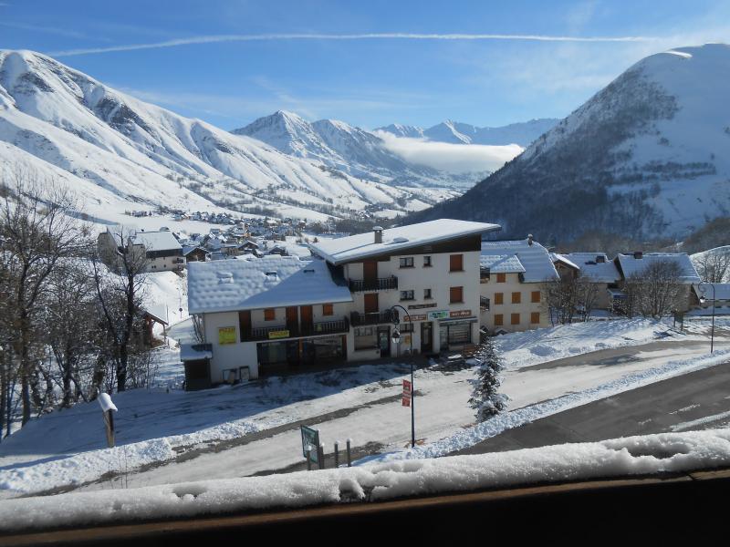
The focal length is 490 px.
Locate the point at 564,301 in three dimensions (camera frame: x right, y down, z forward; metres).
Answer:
(19.13, 2.67, 47.00)

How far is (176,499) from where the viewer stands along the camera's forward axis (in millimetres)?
1688

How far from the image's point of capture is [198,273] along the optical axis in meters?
31.0

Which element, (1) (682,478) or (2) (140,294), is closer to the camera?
(1) (682,478)

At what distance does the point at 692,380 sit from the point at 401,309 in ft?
55.2

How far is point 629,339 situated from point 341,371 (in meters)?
22.1

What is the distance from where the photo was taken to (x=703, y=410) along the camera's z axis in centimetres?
1948

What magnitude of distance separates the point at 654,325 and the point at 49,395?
44.5 m

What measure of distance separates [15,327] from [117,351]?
9.40 metres

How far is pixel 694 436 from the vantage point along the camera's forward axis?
1.99 metres

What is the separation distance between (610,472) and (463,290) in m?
34.0

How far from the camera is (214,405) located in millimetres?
25719

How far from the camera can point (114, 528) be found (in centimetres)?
159

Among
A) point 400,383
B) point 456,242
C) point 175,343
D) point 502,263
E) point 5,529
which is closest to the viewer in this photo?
point 5,529

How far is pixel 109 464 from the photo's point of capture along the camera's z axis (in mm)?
19172

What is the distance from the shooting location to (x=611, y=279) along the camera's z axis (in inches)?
2552

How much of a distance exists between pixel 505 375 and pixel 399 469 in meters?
29.4

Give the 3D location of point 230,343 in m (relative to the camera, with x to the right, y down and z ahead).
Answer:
(-7.99, 4.14, 29.08)

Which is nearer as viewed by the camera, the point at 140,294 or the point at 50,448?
the point at 50,448

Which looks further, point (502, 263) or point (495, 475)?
point (502, 263)

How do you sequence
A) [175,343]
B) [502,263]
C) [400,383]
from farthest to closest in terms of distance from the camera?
1. [175,343]
2. [502,263]
3. [400,383]

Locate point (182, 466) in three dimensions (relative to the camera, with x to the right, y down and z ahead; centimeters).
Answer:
(-723, 763, 1938)

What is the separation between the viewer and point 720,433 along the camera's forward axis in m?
2.03
